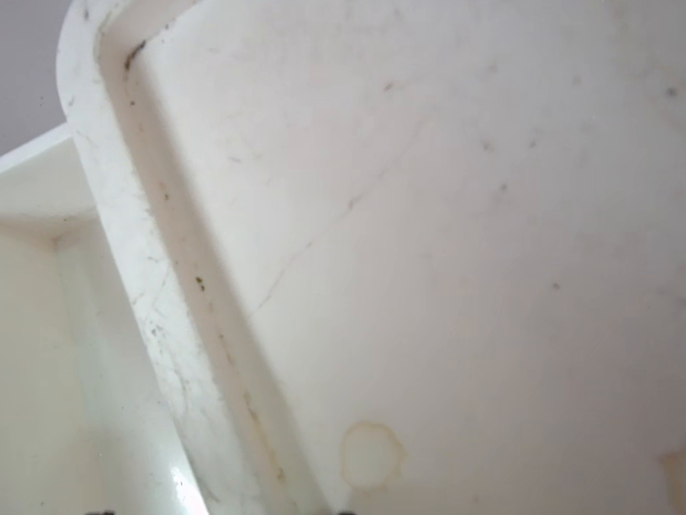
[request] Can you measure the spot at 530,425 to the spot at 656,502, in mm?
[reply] 21 millimeters
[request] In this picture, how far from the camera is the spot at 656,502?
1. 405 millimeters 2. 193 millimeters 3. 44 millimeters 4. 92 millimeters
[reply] 4. 92 millimeters
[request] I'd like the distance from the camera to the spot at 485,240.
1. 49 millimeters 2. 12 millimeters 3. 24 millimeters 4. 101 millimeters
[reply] 4. 101 millimeters
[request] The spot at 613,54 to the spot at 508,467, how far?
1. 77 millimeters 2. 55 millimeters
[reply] 1. 77 millimeters
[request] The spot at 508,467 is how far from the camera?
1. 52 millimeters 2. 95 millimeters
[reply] 2. 95 millimeters
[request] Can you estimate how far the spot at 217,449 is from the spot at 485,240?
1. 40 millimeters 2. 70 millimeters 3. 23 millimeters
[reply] 2. 70 millimeters
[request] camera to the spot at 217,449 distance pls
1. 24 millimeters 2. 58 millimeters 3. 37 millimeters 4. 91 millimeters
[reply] 4. 91 millimeters
